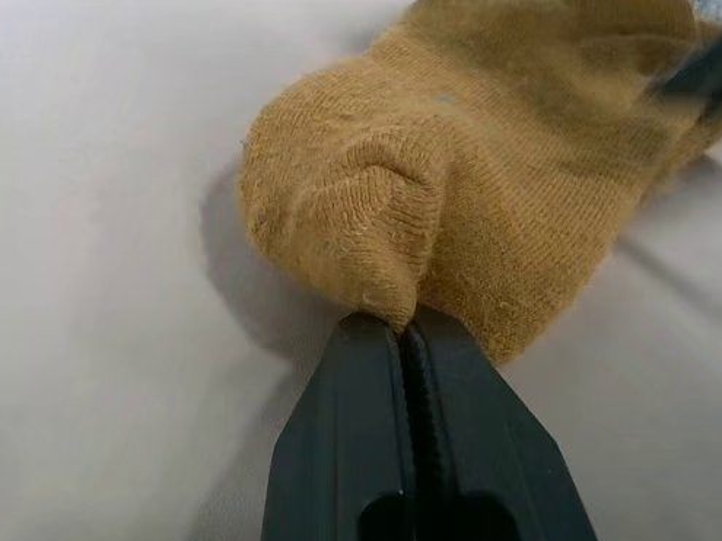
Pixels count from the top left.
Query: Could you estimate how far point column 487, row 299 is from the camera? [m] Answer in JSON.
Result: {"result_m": 0.099}
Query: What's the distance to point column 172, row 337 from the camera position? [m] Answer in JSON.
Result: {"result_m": 0.097}
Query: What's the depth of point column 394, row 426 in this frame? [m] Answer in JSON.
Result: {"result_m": 0.065}
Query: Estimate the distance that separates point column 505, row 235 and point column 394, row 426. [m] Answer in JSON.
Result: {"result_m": 0.050}
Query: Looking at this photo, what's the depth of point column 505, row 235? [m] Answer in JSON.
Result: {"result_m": 0.103}
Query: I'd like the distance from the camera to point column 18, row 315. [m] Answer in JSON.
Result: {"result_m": 0.096}
